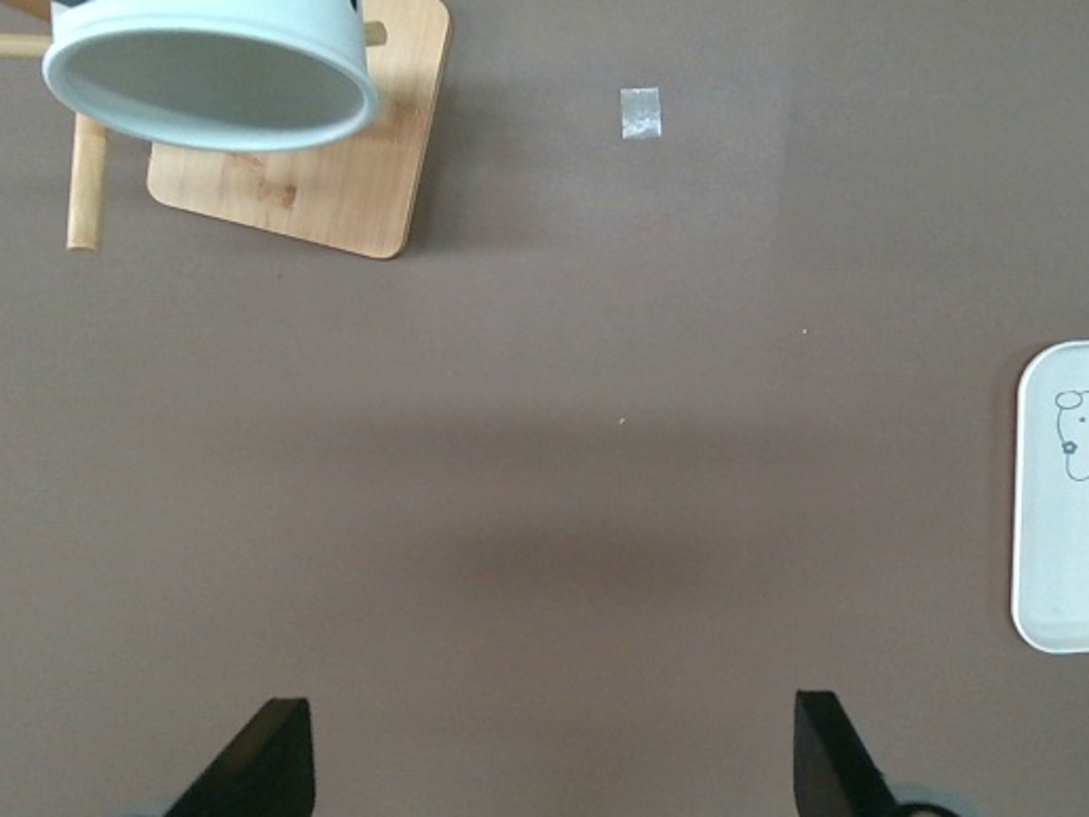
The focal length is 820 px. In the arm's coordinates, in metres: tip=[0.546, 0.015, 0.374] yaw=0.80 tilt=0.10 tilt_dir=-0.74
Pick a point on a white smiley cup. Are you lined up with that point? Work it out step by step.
White smiley cup: pixel (207, 24)
Where the gripper would land: (592, 389)
Gap right in the image ≈ -0.095 m
Gap up in the image ≈ 0.153 m
Image right, in the arm's axes = (cos(yaw), sin(yaw)) = (cos(0.80), sin(0.80)) = (0.697, 0.717)
Image up, in the arm's axes = (-sin(yaw), cos(yaw)) = (-0.717, 0.697)
Move = gap right × image right + gap up × image up = -0.095 × (0.697, 0.717) + 0.153 × (-0.717, 0.697) = (-0.176, 0.039) m
Goal = tip + move = (0.546, 0.015) + (-0.176, 0.039) = (0.370, 0.054) m
Length of the move = √((-0.176)² + 0.039²) = 0.180 m
Lined up (within 0.02 m)? 0.180 ≥ 0.02, so no
